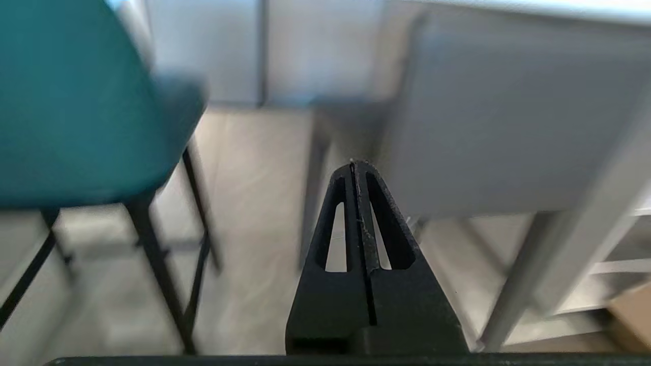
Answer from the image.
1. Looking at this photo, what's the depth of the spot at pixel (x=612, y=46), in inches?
15.8 inches.
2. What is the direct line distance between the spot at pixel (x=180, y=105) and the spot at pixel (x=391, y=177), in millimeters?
373 millimeters.
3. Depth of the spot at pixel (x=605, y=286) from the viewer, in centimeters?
101.6 centimeters.
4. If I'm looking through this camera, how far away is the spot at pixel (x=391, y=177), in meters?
0.440 meters.
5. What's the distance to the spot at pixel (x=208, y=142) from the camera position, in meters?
1.779 meters.
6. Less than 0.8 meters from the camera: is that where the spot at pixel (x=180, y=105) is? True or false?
True.
